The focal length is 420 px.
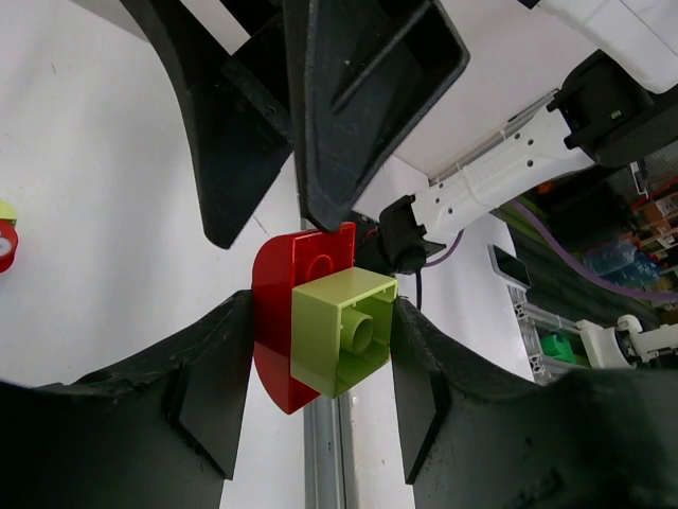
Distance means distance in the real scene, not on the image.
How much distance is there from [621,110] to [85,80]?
1.853 feet

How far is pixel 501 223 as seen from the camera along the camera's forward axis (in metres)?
1.09

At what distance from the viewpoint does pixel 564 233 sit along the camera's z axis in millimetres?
3811

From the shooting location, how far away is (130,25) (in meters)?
0.56

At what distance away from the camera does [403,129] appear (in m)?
0.14

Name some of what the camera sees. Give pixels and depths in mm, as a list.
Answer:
- red-and-lime brick (339, 330): 123 mm

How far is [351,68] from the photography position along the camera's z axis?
0.13 meters

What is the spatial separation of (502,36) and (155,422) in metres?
0.73

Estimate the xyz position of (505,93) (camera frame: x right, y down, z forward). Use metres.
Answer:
(0.296, -0.291, 0.732)

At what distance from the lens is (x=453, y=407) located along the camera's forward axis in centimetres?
6.6

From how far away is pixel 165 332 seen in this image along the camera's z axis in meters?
0.41

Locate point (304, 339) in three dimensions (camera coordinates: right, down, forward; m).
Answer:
(-0.011, 0.026, 0.132)

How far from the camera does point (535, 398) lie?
42 mm

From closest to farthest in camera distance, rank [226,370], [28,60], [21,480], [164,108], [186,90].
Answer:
[21,480] → [226,370] → [186,90] → [28,60] → [164,108]

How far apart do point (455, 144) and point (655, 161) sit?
3.68 meters

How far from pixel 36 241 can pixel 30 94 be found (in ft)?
0.56

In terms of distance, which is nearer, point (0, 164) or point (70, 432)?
point (70, 432)

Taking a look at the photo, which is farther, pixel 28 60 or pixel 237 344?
pixel 28 60
